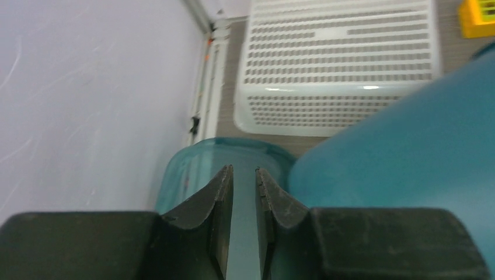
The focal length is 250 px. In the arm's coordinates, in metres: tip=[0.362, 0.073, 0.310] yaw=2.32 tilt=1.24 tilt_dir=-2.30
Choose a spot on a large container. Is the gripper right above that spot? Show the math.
Large container: pixel (411, 158)
Where the gripper would land: (284, 206)
Gap right in the image: about 0.119 m
Gap up in the image: about 0.023 m
Image right, in the arm's axes = (cos(yaw), sin(yaw)) = (cos(2.32), sin(2.32)) = (-0.681, 0.732)
Image up, in the arm's axes = (-sin(yaw), cos(yaw)) = (-0.732, -0.681)
Move = gap right * image right + gap up * image up = 0.119 * (-0.681, 0.732) + 0.023 * (-0.732, -0.681) = (-0.098, 0.071) m
Target = tip + move = (0.362, 0.073) + (-0.098, 0.071) = (0.264, 0.144) m
Length of the move = sqrt((-0.098)^2 + 0.071^2) = 0.121 m
Lined up (within 0.02 m)? 0.121 >= 0.02, so no
